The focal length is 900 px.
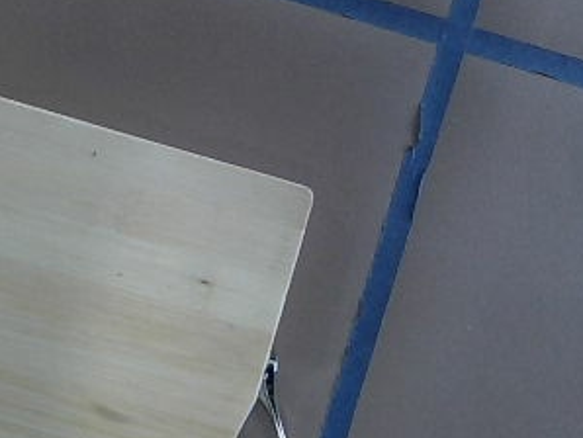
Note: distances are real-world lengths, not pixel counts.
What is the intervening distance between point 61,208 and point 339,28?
12.6 cm

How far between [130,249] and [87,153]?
0.039m

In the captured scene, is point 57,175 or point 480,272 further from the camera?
point 480,272

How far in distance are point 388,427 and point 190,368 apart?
0.082 metres

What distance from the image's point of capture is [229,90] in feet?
1.132

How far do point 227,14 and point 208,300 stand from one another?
0.109 meters

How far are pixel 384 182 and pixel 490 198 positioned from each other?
0.042m

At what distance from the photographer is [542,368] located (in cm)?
37.0

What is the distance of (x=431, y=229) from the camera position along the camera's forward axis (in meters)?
0.360

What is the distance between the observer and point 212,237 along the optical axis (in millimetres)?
337

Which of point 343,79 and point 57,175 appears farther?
point 343,79

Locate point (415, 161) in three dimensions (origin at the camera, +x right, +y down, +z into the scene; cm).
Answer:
(4.8, -2.3, 35.8)

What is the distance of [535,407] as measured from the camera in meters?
0.371

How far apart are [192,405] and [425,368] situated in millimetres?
93

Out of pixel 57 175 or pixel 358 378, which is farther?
pixel 358 378

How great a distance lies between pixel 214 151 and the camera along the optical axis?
0.345 m

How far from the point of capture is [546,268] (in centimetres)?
36.8

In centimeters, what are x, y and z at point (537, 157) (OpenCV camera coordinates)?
(9.5, -2.4, 36.5)

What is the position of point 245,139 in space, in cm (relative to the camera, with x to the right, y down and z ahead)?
(-1.8, -3.0, 34.7)

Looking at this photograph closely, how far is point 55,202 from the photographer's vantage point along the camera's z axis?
1.073 ft

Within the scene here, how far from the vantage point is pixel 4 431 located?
32.8cm
